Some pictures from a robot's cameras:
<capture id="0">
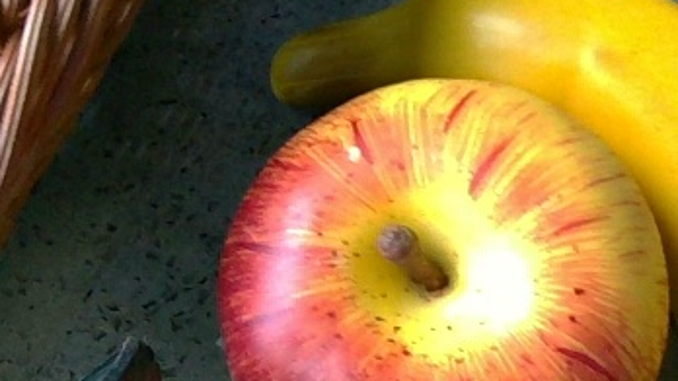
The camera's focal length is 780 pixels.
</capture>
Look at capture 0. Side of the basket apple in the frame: right.
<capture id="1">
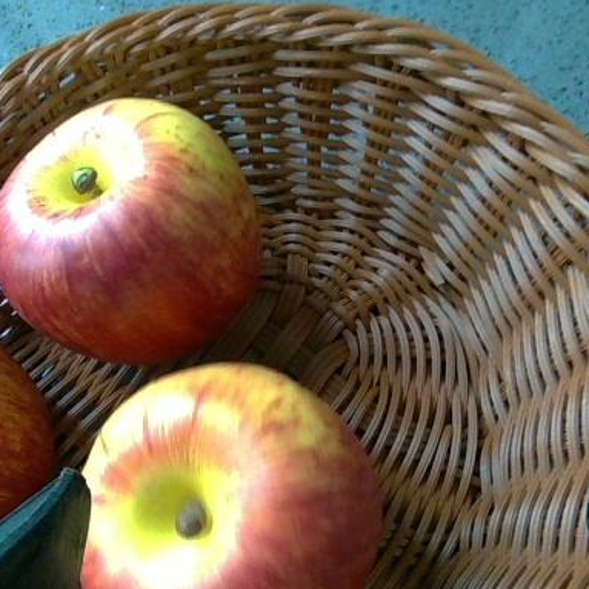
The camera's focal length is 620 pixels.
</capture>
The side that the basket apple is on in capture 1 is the left.
